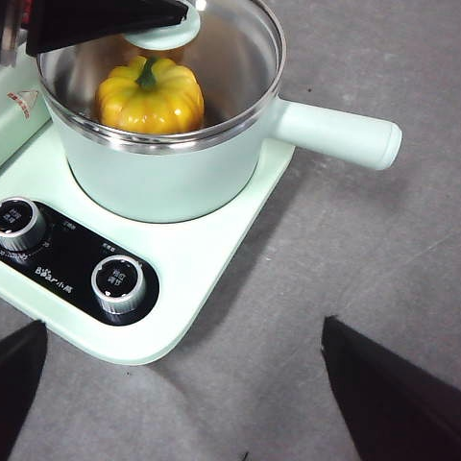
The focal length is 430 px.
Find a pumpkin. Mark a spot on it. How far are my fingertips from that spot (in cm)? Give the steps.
Where the fingertips would meet: at (186, 332), depth ≈ 12.3 cm
Pumpkin: at (149, 94), depth ≈ 30.9 cm
Forward = object depth - fingertip depth = 30.9 - 12.3 = 18.6 cm
Right of the fingertips ≈ -2.5 cm
Down from the fingertips ≈ -12.6 cm
Distance = √(forward² + right² + down²) = √(18.6² + (-2.5)² + (-12.6)²) = 22.6 cm
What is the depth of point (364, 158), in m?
0.278
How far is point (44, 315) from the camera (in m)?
0.280
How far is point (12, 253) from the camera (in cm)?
29.9
